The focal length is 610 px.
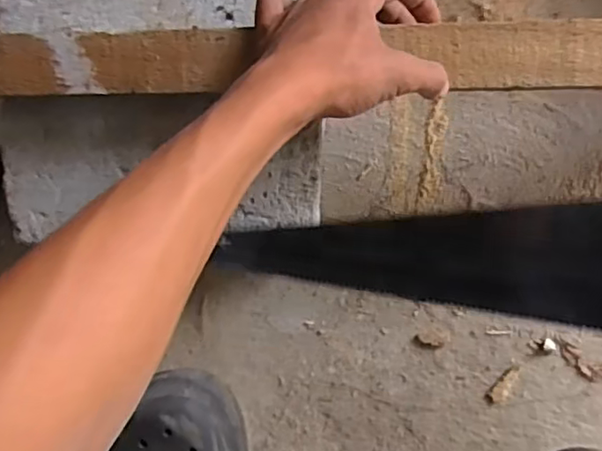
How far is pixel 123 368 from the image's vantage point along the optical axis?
225 mm

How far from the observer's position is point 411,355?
1.686 feet

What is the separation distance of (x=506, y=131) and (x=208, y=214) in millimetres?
319

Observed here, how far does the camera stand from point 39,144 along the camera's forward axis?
1.517 ft

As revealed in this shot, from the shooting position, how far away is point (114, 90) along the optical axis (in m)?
0.41

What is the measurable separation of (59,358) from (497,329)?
390 mm

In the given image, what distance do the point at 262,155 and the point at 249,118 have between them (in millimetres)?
19

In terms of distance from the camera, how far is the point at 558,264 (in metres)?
0.74

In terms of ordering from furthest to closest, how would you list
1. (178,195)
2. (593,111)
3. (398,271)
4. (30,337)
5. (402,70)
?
(398,271) > (593,111) > (402,70) > (178,195) > (30,337)

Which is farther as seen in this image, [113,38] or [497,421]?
[497,421]

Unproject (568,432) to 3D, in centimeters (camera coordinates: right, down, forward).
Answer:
(22.5, 17.3, 50.3)

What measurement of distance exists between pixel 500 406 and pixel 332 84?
0.34 meters

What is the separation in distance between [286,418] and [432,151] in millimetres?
261

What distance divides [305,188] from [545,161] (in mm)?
204

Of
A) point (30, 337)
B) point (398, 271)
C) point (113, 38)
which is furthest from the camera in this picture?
point (398, 271)

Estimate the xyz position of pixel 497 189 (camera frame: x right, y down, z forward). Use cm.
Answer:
(16.4, -3.0, 49.5)

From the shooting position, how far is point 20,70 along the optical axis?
0.41 meters

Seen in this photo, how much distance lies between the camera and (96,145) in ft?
1.46

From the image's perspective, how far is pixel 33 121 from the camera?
0.46 meters

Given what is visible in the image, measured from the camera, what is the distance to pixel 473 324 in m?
0.51

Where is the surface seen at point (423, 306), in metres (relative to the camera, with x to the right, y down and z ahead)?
(0.105, 0.069, 0.512)

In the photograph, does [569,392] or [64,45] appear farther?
[569,392]

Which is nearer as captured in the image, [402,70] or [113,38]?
[402,70]
